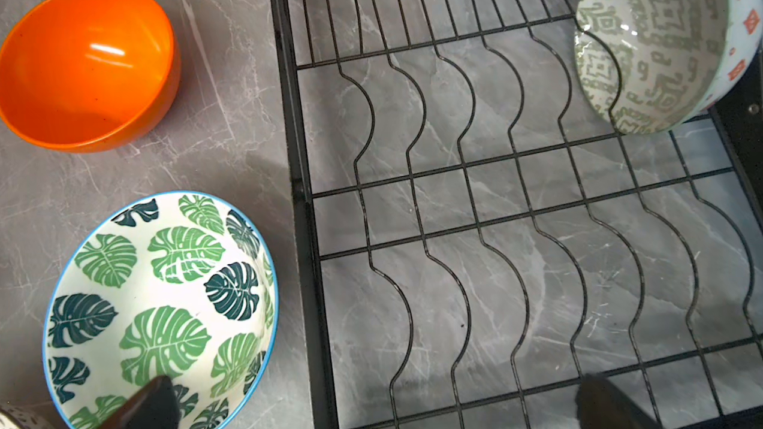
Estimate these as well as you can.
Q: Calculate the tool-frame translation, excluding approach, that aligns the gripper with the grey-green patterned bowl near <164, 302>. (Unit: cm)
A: 13.6 centimeters left, then 9.5 centimeters down
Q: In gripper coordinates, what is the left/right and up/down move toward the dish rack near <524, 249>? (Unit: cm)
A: 9.5 centimeters right, then 7.6 centimeters down
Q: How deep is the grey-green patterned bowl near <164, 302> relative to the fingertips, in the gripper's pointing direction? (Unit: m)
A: about 0.128 meters
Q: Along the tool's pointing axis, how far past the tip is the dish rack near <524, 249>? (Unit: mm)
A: about 155 millimeters
